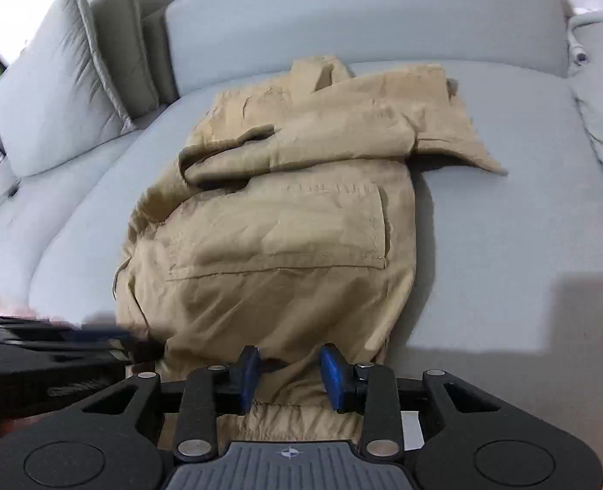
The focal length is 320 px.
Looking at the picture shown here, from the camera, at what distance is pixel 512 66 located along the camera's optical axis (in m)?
0.418

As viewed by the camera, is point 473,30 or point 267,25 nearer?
point 473,30

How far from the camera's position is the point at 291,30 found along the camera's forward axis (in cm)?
55.5

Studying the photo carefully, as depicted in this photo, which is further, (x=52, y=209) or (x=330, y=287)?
(x=52, y=209)

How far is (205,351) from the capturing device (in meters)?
0.157

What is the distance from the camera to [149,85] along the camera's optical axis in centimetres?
67.9

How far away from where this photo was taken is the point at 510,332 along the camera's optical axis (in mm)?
171

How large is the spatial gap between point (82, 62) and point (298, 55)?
500 millimetres

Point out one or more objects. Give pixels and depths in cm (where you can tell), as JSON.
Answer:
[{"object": "grey sofa seat", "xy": [502, 254], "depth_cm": 20.8}, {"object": "elastic waistband", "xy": [299, 418]}]

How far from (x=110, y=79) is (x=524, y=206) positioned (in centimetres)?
80.9

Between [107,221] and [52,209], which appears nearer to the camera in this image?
[107,221]

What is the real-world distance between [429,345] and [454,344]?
0.016 m

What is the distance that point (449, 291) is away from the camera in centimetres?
20.2

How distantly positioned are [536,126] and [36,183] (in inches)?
46.94

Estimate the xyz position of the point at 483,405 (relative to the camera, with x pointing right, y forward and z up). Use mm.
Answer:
(47, 66, -39)

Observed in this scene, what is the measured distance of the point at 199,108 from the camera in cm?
60.5

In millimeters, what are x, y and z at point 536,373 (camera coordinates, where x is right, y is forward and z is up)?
(145, 149, -74)

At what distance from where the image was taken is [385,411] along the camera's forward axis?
0.222ft
